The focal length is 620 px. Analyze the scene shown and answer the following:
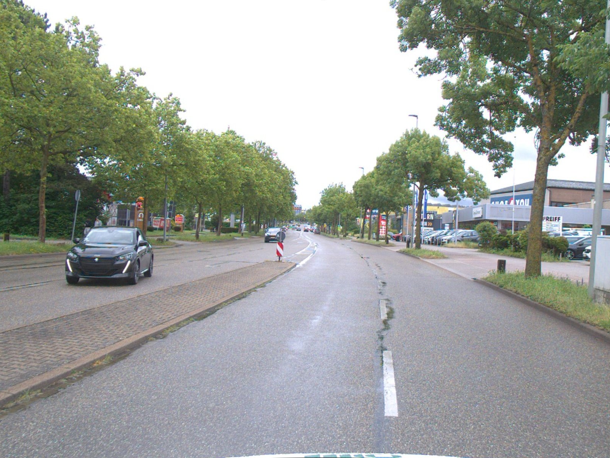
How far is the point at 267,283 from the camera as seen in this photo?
17131 millimetres

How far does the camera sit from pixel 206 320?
10063 millimetres

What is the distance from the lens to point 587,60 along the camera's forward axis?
960 cm

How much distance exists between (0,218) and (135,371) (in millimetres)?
45019

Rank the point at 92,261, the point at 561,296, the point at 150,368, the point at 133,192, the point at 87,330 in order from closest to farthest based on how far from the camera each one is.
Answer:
the point at 150,368
the point at 87,330
the point at 561,296
the point at 92,261
the point at 133,192

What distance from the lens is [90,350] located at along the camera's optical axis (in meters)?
7.15

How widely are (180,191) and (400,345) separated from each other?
5374 centimetres

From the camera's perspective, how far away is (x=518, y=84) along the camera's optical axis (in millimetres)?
19105

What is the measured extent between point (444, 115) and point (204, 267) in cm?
992

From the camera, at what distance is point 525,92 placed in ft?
55.6

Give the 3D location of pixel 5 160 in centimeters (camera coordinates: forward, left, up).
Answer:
(3324, 1596, 350)

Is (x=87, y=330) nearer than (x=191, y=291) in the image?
Yes

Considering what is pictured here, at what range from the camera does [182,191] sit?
60142 mm

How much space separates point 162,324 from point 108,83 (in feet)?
88.7

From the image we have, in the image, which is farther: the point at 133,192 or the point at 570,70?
the point at 133,192

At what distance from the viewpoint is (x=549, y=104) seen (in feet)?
53.9

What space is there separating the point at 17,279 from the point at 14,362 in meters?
10.9

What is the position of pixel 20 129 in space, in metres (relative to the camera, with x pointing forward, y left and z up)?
(32.02, 14.60, 4.90)

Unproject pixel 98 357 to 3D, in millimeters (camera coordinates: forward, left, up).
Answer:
(6815, 2256, -1339)

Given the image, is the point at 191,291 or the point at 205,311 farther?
the point at 191,291

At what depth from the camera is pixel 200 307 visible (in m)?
11.3

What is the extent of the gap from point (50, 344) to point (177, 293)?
5.71 metres

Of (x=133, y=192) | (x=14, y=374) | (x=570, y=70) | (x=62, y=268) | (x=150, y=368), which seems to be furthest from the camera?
(x=133, y=192)
